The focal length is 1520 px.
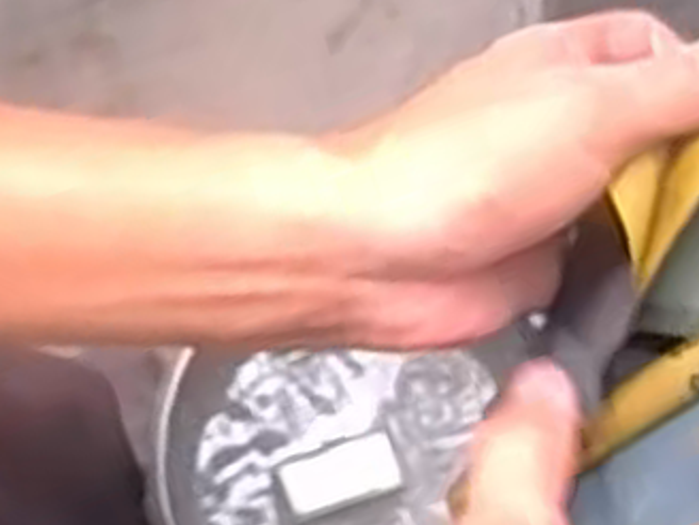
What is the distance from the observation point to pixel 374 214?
38.4 centimetres

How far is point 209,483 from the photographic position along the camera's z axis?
1237 millimetres

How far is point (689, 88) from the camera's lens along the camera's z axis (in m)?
0.410

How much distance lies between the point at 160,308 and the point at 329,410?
2.806ft

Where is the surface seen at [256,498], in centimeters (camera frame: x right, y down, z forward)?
(-7.5, 18.9, 123.6)

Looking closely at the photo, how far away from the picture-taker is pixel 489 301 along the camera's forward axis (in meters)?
0.418

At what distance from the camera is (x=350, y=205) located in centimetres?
38.4

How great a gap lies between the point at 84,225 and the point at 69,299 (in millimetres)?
20

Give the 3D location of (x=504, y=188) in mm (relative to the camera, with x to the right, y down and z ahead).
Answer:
(39, -19, 387)

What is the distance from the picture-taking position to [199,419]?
4.071 feet

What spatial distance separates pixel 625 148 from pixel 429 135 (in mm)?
55

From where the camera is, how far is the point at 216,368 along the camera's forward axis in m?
1.244

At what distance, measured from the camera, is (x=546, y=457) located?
394 millimetres

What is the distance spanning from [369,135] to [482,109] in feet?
0.099

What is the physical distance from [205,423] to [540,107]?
0.877 metres

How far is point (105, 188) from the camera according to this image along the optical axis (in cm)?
38.7

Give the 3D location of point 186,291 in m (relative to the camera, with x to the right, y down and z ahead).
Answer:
(-0.042, 0.007, 0.391)

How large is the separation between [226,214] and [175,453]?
88.1 centimetres
